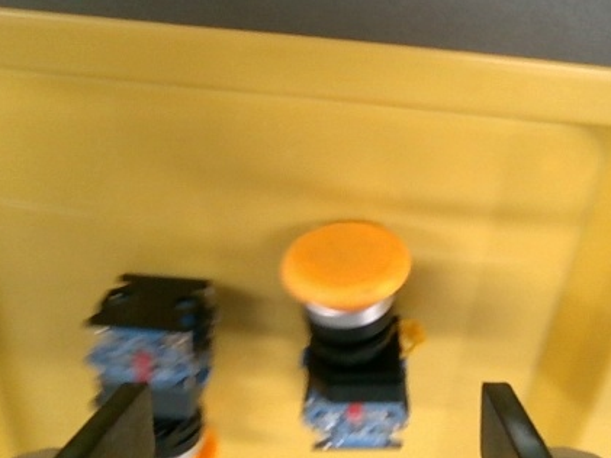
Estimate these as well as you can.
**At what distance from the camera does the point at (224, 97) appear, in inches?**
~6.8 inches

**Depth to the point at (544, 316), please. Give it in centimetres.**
~20.3 centimetres

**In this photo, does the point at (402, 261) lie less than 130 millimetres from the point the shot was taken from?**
nope

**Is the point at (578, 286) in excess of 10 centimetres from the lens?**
yep

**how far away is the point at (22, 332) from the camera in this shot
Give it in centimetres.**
~22.8 centimetres

